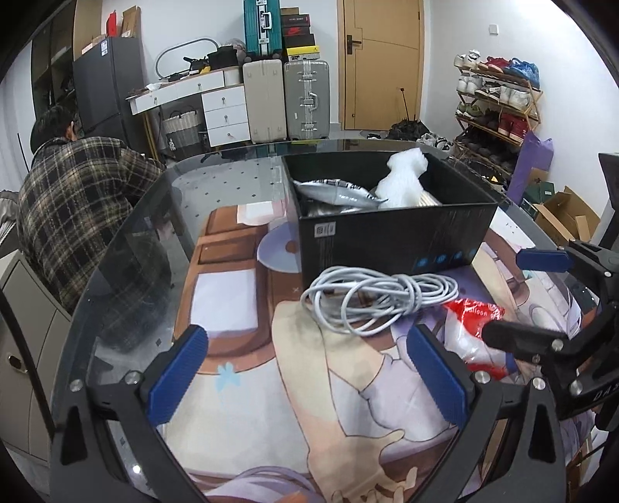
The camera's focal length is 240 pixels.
<question>Which of pixel (415, 108) and pixel (311, 126) is at the front, depth-wise?</question>
<answer>pixel (311, 126)</answer>
<question>Judging by depth only, is pixel (197, 278) nearer to the viewer than pixel (236, 447)? (Y/N)</question>
<answer>N</answer>
<question>I'd like the distance from the camera to pixel (138, 238).</question>
<answer>~26.2 cm</answer>
<question>Depth estimate for pixel (440, 199), please.</question>
<answer>~23.7 cm</answer>
<question>Depth of pixel (298, 295) from the viewer?</question>
<answer>~18.9 cm</answer>
<question>Say how far pixel (138, 238) is from pixel (236, 447).</question>
<answer>~28.1 cm</answer>
<question>Between pixel (440, 199) and pixel (311, 126), what's the distance?</question>
<answer>~175.3 cm</answer>
